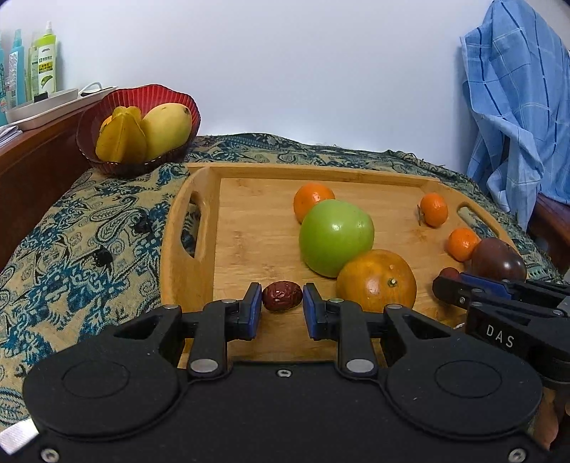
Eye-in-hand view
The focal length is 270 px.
<question>what depth is the wooden tray at pixel (249, 228) at
[A] 16.1 inches
[B] 6.2 inches
[C] 25.9 inches
[D] 9.9 inches</question>
<answer>[D]</answer>
<question>Does the dark purple fruit at pixel (499, 258) sit beyond the 2.9 inches mark from the camera?
[A] No
[B] Yes</question>
<answer>[B]</answer>
<question>distance from camera to the green apple at pixel (335, 236)?
[A] 7.3 inches
[B] 4.9 inches</question>
<answer>[A]</answer>
